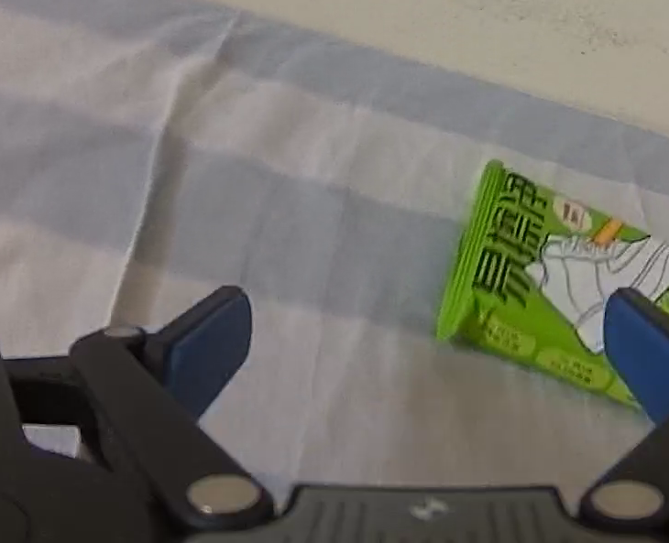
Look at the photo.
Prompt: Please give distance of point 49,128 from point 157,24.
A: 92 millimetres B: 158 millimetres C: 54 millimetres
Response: A

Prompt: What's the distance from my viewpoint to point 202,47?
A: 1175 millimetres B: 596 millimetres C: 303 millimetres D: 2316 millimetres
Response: C

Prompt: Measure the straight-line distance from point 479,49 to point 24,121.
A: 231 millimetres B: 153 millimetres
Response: A

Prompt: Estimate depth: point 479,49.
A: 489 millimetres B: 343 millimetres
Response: B

